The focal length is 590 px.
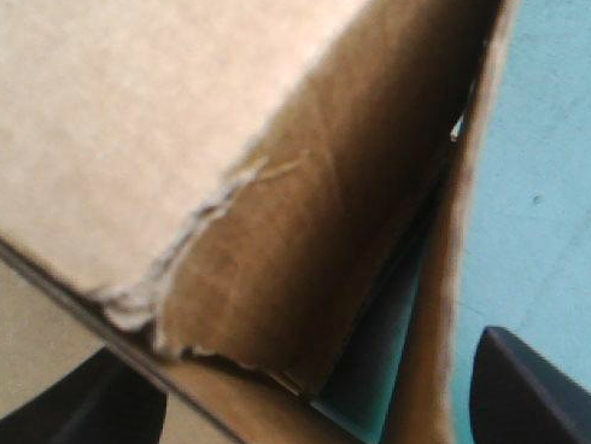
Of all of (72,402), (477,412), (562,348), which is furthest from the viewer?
(562,348)

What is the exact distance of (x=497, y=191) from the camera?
253mm

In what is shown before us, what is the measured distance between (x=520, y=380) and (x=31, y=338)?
0.759 ft

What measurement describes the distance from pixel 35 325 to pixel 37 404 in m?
0.199

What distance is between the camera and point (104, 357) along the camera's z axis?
0.338 ft

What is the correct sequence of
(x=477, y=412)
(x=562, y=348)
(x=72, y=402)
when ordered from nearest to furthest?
(x=72, y=402)
(x=477, y=412)
(x=562, y=348)

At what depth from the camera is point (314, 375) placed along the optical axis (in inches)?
9.57

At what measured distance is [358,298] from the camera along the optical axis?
248 millimetres

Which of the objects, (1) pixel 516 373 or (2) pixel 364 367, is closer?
(1) pixel 516 373

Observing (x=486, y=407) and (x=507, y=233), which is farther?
(x=507, y=233)

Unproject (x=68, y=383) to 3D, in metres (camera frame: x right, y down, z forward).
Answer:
(-0.035, 0.025, 0.094)

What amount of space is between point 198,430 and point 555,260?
16.2 centimetres

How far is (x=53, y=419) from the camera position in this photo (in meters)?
0.084

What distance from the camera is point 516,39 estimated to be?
10.50 inches

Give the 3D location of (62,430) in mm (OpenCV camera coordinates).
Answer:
(-31, 27, 81)

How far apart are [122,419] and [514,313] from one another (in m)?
0.184

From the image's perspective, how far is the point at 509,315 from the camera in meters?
0.241

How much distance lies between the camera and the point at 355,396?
0.243 meters

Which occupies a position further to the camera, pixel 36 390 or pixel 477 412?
pixel 36 390

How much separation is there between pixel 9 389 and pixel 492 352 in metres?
0.229

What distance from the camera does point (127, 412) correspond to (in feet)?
0.331

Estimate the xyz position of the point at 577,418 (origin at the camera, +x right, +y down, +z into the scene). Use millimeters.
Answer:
(40, 28, 85)
